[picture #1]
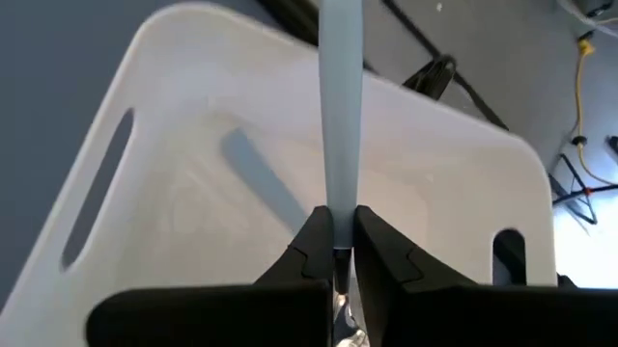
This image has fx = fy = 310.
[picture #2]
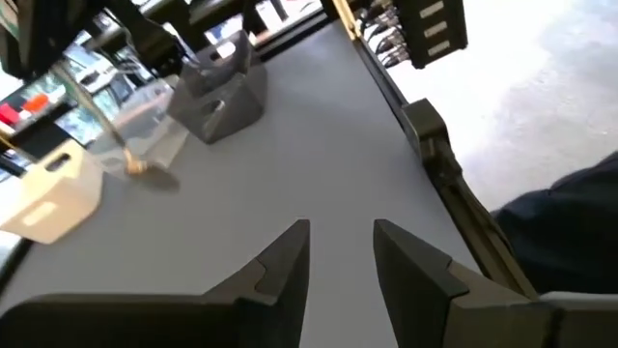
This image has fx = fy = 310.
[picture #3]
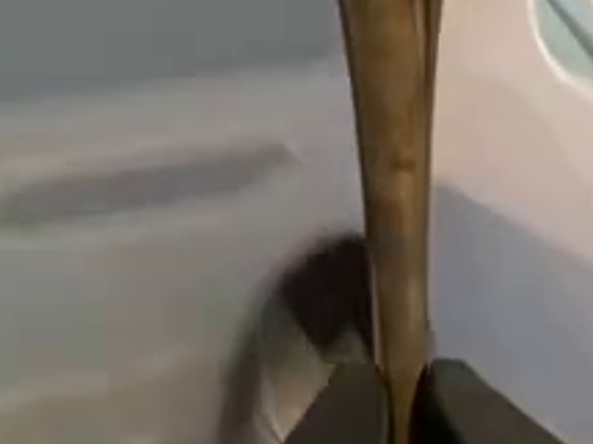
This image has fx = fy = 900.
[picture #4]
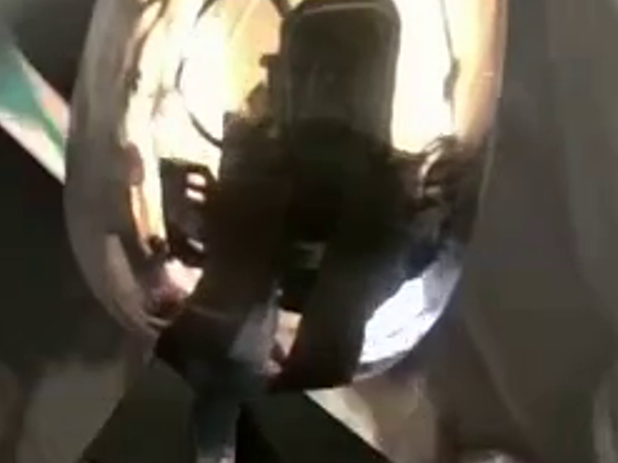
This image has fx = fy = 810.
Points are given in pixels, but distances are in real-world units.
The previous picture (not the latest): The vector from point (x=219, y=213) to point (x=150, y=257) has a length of 2.3 cm.
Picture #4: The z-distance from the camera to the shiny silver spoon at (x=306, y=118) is 9.3 cm.
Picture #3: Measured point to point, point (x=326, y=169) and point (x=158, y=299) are 6.4 cm apart.
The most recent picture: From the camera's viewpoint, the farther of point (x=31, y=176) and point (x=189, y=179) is point (x=31, y=176).
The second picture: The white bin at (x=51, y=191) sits 52.6 cm from the camera.
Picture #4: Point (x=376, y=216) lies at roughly 9.8 cm from the camera.
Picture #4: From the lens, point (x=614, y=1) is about 18.3 cm away.
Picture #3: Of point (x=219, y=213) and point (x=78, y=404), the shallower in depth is point (x=78, y=404).
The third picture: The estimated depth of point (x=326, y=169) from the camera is 25.3 cm.
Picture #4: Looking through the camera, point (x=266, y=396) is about 9.2 cm away.
